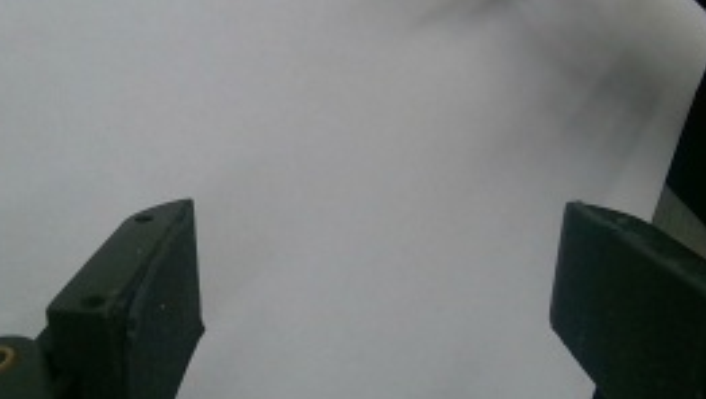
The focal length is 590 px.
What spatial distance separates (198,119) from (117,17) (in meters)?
0.047

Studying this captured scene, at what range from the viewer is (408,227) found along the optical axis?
8.77 inches

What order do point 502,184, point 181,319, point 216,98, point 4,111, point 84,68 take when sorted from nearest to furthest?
point 181,319, point 4,111, point 84,68, point 216,98, point 502,184

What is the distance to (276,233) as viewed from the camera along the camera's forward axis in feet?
0.629

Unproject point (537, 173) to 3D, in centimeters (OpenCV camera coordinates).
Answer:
(8.7, -1.2, 28.3)

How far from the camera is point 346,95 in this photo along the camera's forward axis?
243 mm

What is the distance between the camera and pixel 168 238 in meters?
0.088

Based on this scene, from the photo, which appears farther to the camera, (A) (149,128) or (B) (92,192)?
(A) (149,128)

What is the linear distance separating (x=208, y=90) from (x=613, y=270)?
0.157 meters

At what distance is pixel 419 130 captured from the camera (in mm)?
255

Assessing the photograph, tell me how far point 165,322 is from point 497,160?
0.701ft

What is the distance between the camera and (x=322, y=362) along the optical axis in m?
0.176

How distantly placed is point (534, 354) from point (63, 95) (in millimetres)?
188

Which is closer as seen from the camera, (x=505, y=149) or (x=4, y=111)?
(x=4, y=111)

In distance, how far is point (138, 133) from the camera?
0.185m

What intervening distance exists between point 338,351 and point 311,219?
47 mm

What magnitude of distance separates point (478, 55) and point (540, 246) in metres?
0.109

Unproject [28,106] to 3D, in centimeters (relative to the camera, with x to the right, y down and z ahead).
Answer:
(-9.7, -2.8, 17.0)

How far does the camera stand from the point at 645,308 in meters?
0.083

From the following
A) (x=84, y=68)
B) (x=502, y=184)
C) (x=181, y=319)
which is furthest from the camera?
(x=502, y=184)

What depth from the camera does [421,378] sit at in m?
0.191

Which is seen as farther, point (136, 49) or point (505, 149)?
point (505, 149)

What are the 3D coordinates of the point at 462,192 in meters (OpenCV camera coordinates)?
(0.045, -0.002, 0.249)
